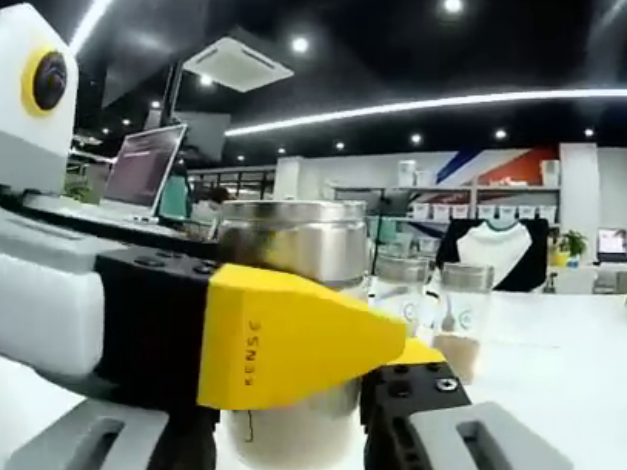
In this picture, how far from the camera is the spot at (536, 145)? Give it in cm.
412.8 cm
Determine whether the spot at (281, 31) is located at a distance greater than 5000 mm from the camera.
no
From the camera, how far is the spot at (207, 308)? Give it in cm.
5.2 cm
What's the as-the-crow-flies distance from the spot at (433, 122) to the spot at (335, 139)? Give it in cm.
182.0 cm
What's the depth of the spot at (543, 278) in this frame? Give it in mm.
875 mm
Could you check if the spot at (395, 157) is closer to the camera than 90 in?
no
